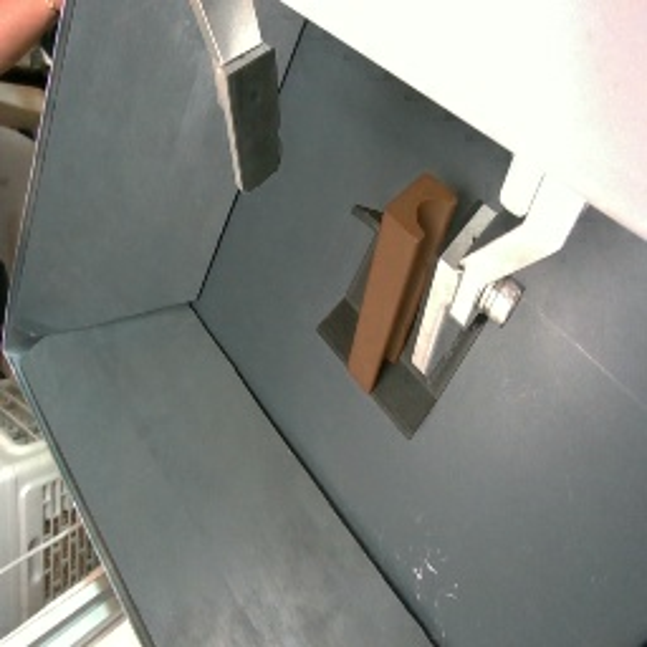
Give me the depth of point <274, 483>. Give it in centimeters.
About 44 centimeters
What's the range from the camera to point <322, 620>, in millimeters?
About 391 millimeters
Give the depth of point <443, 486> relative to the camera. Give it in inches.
About 15 inches
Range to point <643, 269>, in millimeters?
About 288 millimeters
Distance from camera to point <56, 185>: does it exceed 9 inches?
Yes
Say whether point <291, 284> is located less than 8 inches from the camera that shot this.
No
